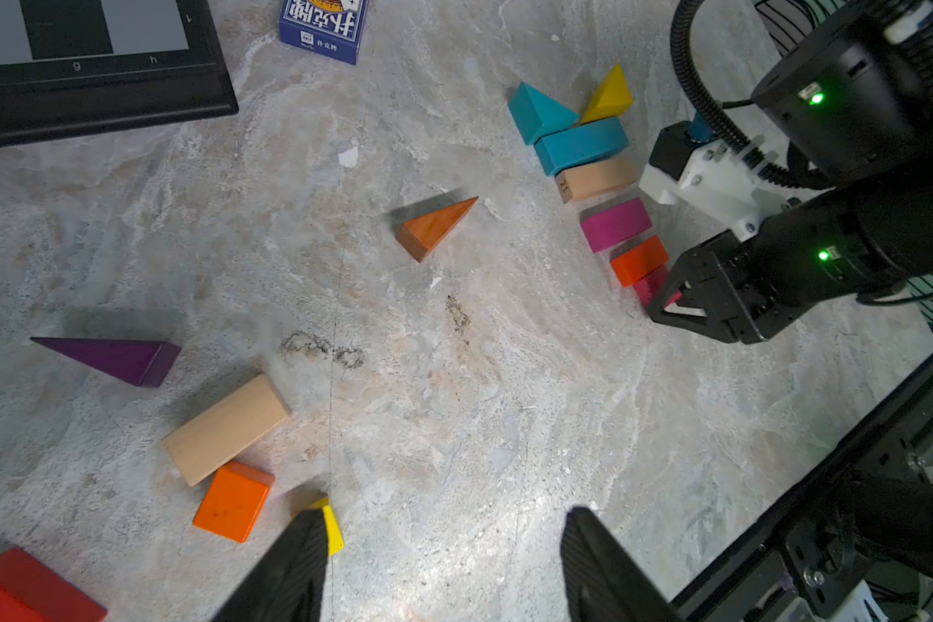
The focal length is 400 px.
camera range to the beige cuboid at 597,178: 34.8 centimetres
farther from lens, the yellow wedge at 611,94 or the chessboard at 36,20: the yellow wedge
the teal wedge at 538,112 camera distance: 32.9 centimetres
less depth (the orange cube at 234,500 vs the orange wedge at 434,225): the orange cube
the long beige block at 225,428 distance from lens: 22.0 centimetres
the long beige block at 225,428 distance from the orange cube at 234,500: 3.6 centimetres
